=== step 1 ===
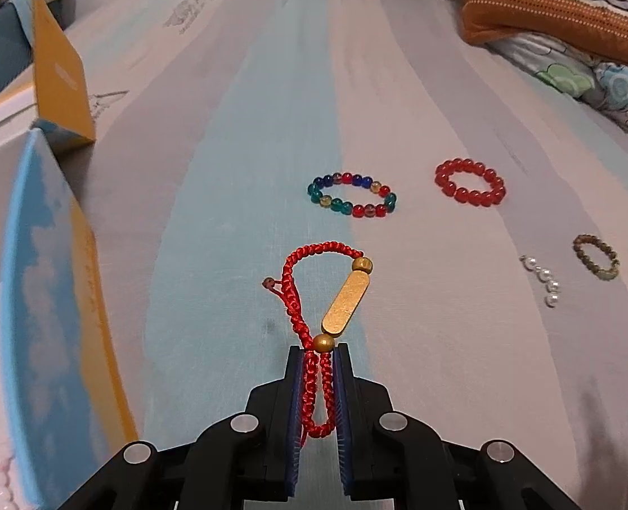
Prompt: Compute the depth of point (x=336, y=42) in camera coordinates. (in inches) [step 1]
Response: 23.3 in

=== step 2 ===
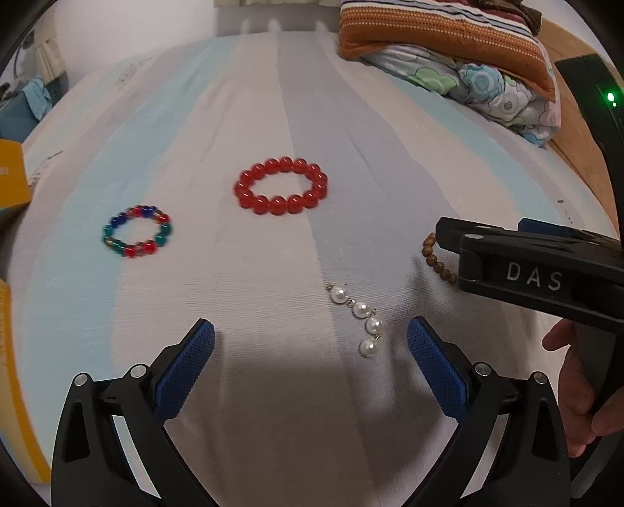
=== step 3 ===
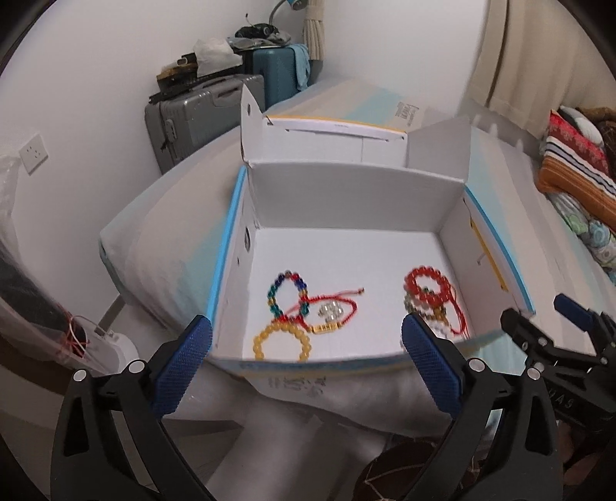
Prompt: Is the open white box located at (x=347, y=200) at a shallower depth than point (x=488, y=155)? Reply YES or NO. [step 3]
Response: YES

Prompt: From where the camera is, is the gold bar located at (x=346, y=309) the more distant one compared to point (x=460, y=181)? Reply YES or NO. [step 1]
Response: NO

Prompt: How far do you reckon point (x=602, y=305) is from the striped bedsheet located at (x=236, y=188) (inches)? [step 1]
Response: 14.4 in

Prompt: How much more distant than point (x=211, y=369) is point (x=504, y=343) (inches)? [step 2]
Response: 0.8 in

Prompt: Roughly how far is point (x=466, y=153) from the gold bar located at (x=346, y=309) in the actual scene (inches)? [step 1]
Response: 12.6 in

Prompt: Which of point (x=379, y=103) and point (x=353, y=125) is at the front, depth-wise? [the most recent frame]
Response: point (x=353, y=125)

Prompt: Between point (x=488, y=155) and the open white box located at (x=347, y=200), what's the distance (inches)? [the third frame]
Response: 35.9 in

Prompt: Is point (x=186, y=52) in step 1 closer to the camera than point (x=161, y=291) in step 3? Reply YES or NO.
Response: NO

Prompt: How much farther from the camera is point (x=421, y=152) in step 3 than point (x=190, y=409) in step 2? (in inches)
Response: 13.3 in

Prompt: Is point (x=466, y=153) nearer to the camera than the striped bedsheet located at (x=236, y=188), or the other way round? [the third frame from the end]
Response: the striped bedsheet located at (x=236, y=188)

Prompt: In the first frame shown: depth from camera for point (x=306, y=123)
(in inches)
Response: 15.0 in

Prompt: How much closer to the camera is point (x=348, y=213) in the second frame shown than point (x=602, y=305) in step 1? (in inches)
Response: 2.0 in

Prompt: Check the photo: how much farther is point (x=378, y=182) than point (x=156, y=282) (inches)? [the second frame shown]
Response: 3.0 in

